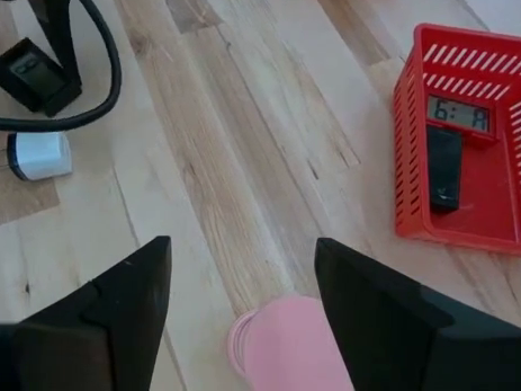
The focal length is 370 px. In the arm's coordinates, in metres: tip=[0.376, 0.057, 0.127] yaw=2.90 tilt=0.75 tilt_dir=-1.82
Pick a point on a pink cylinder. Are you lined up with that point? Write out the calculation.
Pink cylinder: pixel (285, 357)
Where the gripper would land, going straight down: (223, 300)
Gap right in the image ≈ 0.018 m
Gap up in the image ≈ -0.031 m
Image right, in the arm's axes = (cos(yaw), sin(yaw)) = (cos(2.90), sin(2.90)) = (-0.971, 0.239)
Image up, in the arm's axes = (-sin(yaw), cos(yaw)) = (-0.239, -0.971)
Move = gap right × image right + gap up × image up = 0.018 × (-0.971, 0.239) + (-0.031) × (-0.239, -0.971) = (-0.010, 0.034) m
Goal = tip + move = (0.376, 0.057) + (-0.010, 0.034) = (0.366, 0.091) m
Length of the move = √((-0.010)² + 0.034²) = 0.035 m
Lined up (within 0.02 m)? 0.035 ≥ 0.02, so no
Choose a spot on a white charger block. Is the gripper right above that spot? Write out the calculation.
White charger block: pixel (37, 150)
Where the gripper would land, going straight down: (223, 300)
Gap right in the image ≈ -0.125 m
Gap up in the image ≈ 0.091 m
Image right, in the arm's axes = (cos(yaw), sin(yaw)) = (cos(2.90), sin(2.90)) = (-0.971, 0.239)
Image up, in the arm's axes = (-sin(yaw), cos(yaw)) = (-0.239, -0.971)
Move = gap right × image right + gap up × image up = -0.125 × (-0.971, 0.239) + 0.091 × (-0.239, -0.971) = (0.100, -0.118) m
Goal = tip + move = (0.376, 0.057) + (0.100, -0.118) = (0.476, -0.061) m
Length of the move = √(0.100² + (-0.118)²) = 0.155 m
Lined up (within 0.02 m)? 0.155 ≥ 0.02, so no
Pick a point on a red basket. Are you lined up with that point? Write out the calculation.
Red basket: pixel (500, 73)
Where the gripper would land, going straight down: (223, 300)
Gap right in the image ≈ 0.205 m
Gap up in the image ≈ 0.159 m
Image right, in the arm's axes = (cos(yaw), sin(yaw)) = (cos(2.90), sin(2.90)) = (-0.971, 0.239)
Image up, in the arm's axes = (-sin(yaw), cos(yaw)) = (-0.239, -0.971)
Move = gap right × image right + gap up × image up = 0.205 × (-0.971, 0.239) + 0.159 × (-0.239, -0.971) = (-0.237, -0.105) m
Goal = tip + move = (0.376, 0.057) + (-0.237, -0.105) = (0.139, -0.048) m
Length of the move = √((-0.237)² + (-0.105)²) = 0.259 m
Lined up (within 0.02 m)? 0.259 ≥ 0.02, so no
